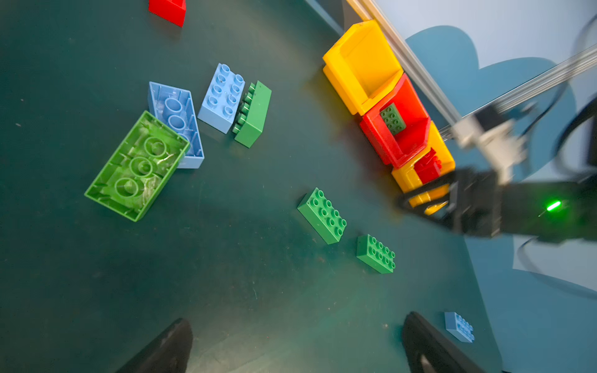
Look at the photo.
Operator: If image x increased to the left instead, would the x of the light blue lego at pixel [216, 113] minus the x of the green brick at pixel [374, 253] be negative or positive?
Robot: positive
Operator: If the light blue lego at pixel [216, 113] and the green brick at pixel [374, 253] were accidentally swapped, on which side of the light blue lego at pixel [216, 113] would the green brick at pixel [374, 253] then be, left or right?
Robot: left
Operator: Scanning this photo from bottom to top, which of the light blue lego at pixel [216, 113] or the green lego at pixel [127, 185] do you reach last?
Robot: the light blue lego
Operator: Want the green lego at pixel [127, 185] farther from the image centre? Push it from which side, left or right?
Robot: right
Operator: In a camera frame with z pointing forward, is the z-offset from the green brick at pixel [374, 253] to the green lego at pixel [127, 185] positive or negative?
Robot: negative
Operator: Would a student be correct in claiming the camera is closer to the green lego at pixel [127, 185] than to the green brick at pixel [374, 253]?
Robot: yes
